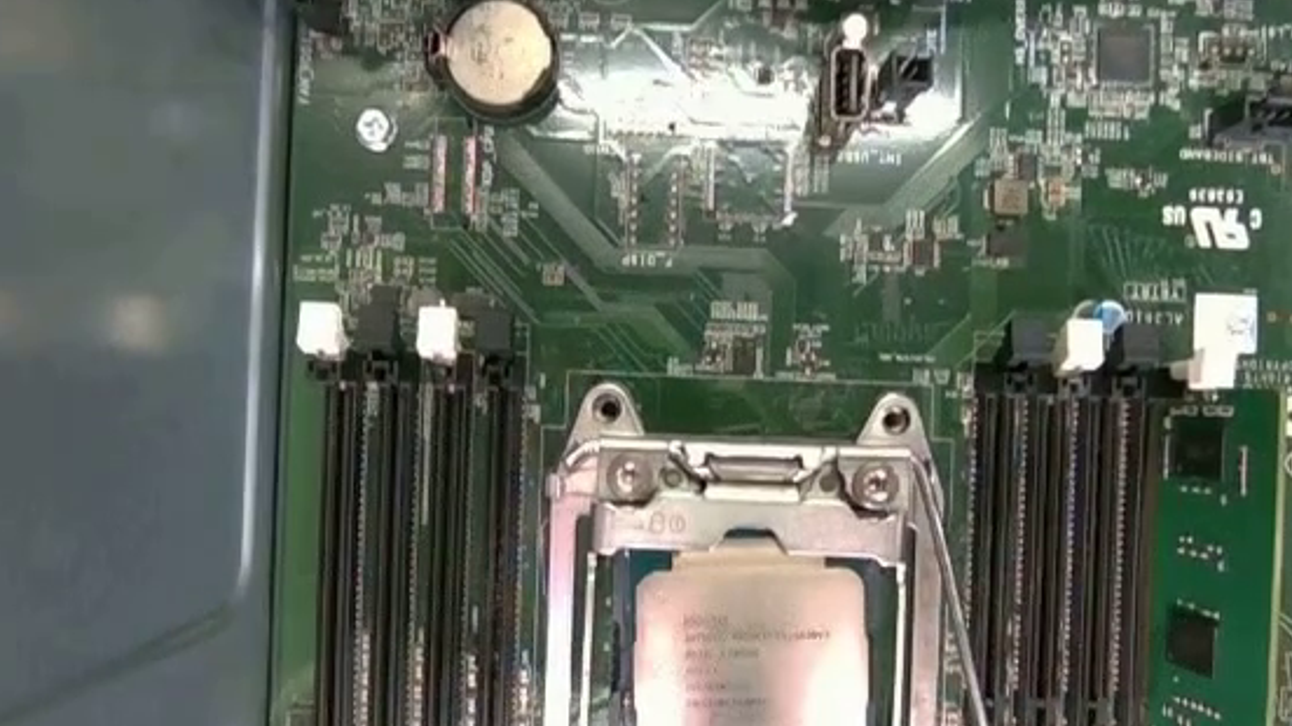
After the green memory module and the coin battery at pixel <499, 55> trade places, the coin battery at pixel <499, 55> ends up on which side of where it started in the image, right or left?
right

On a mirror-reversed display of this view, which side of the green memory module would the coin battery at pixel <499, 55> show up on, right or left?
right

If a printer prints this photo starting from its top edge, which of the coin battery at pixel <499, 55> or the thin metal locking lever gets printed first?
the coin battery

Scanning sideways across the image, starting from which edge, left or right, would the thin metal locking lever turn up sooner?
right

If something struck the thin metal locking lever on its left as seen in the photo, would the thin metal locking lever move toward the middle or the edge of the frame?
the edge

